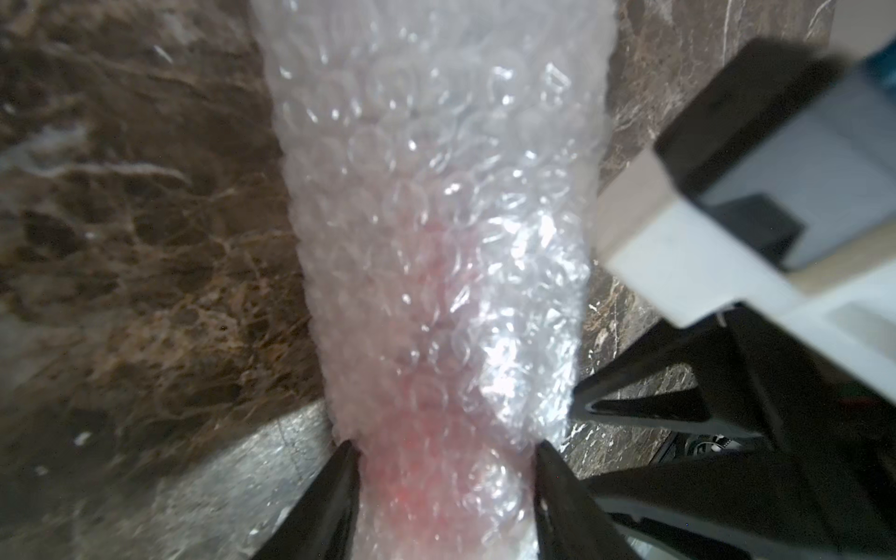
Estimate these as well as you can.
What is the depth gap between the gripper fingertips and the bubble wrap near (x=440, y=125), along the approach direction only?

In the pointing direction, the distance still to close between the jaws and the bubble wrap near (x=440, y=125) is 6 mm.

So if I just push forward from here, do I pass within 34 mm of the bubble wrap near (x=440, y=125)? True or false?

False.

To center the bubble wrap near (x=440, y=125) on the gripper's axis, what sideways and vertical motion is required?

The sideways and vertical offset from the gripper's axis to the bubble wrap near (x=440, y=125) is 1 mm left and 86 mm up.

